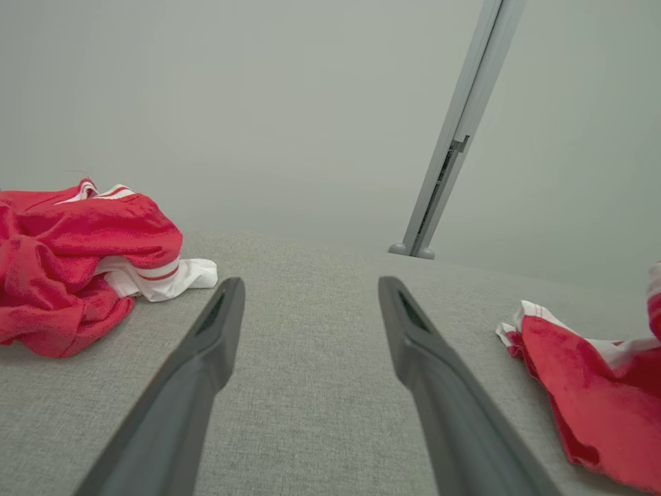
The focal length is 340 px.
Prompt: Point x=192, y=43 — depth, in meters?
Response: 0.611

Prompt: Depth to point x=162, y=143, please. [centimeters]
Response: 68.7

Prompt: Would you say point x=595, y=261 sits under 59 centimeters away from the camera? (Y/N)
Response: N

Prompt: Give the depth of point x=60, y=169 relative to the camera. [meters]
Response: 0.699

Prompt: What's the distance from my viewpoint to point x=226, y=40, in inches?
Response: 24.1

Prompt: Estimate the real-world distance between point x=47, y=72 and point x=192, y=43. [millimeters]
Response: 289

